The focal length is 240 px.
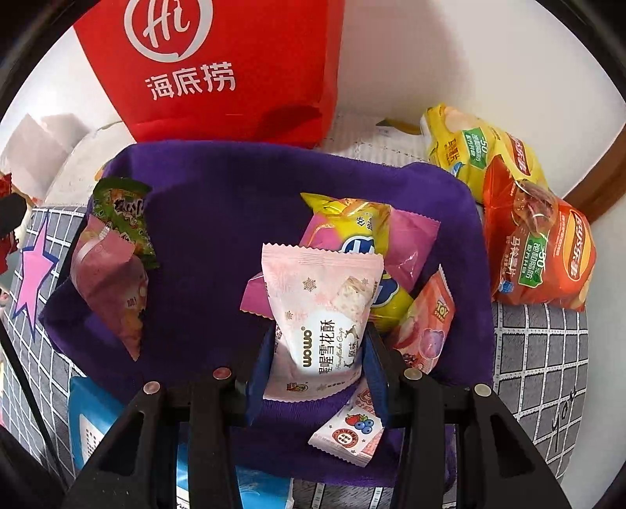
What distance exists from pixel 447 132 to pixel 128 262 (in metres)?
0.270

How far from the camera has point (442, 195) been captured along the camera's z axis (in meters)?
0.155

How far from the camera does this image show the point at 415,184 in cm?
16.1

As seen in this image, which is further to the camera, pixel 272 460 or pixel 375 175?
pixel 375 175

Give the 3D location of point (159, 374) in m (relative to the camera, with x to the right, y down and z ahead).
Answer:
(-0.115, 0.078, 0.134)

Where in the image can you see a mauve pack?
(110, 282)

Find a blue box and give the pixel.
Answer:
(90, 423)

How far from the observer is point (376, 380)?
80 millimetres

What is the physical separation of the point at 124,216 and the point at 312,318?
0.535 ft

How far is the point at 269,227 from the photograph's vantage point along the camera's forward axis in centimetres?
17.4

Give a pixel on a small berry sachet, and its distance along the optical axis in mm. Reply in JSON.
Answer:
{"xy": [348, 429], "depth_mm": 110}

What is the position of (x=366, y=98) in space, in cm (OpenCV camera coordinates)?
(5.9, -20.2, 23.5)

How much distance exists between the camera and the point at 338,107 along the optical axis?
0.248 meters

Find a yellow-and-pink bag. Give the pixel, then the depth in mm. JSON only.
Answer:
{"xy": [352, 231], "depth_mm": 111}

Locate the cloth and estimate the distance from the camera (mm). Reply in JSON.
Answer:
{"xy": [219, 235], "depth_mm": 172}

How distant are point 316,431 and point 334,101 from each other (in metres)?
0.287

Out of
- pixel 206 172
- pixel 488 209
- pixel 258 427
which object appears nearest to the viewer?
pixel 258 427

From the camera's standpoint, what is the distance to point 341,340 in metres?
0.097

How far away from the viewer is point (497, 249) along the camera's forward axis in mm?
139

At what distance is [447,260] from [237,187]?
16.8 cm

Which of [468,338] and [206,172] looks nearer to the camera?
[468,338]

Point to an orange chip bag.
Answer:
(540, 251)

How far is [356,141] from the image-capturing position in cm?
22.4
